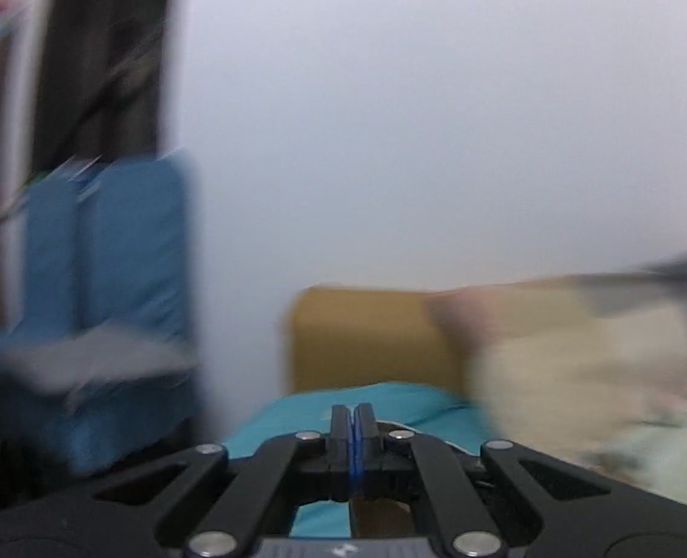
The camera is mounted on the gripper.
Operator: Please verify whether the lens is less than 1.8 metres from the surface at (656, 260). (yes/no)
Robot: yes
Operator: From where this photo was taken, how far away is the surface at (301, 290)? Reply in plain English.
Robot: The camera is separated from the surface at (301, 290) by 1.066 metres.
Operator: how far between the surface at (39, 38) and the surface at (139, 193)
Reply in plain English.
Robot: The 3D distance between the surface at (39, 38) and the surface at (139, 193) comes to 1.204 metres.
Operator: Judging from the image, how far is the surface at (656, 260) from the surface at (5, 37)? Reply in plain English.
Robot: In the real scene, the surface at (656, 260) and the surface at (5, 37) are separated by 2.408 metres, point to point.
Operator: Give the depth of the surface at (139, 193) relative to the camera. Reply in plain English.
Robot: The scene depth at the surface at (139, 193) is 1.144 metres.
